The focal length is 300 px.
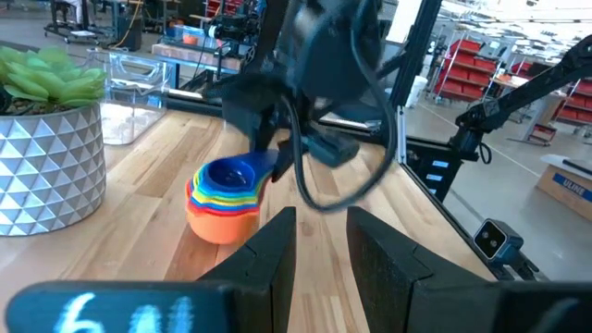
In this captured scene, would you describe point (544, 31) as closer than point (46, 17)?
Yes

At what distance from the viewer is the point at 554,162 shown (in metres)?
3.31

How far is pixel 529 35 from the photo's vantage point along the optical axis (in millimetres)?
3979

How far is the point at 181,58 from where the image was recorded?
5.931 ft

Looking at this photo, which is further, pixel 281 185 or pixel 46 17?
pixel 46 17

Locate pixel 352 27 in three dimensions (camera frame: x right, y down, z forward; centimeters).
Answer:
(3.8, -9.9, 20.7)

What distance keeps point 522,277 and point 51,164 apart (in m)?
0.54

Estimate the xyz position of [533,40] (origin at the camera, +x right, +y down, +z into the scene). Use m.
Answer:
(3.157, -1.729, 3.977)

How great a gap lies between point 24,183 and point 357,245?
32.5cm

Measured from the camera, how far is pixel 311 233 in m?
0.40

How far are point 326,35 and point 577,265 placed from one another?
9.266 ft

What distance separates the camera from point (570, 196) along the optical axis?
122.04 inches

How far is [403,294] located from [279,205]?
384 mm

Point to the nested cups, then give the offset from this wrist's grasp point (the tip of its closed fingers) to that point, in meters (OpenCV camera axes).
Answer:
[225, 196], offset (-0.082, 0.008, 0.188)

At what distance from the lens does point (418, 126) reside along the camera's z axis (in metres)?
3.28

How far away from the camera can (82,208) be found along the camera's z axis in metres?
0.33

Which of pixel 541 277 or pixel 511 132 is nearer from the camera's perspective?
pixel 541 277

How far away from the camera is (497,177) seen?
3464mm
